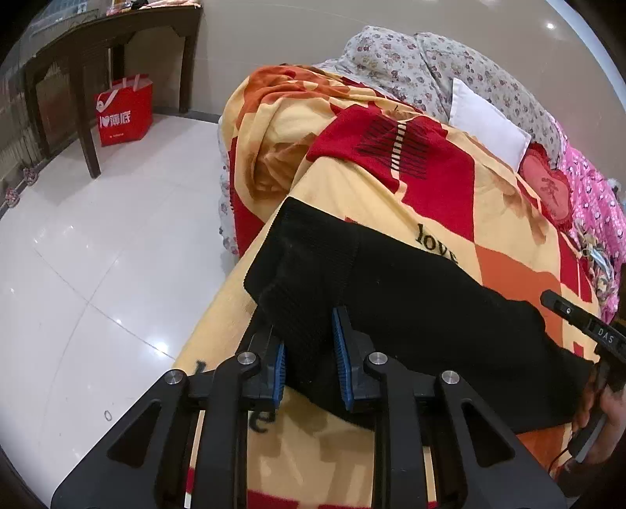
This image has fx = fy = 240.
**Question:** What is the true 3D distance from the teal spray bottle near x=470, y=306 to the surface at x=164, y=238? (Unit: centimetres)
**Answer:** Not in view.

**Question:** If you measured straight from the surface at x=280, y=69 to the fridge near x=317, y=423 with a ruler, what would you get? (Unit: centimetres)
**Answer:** Fridge not visible.

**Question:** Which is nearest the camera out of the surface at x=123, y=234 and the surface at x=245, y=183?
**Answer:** The surface at x=245, y=183.

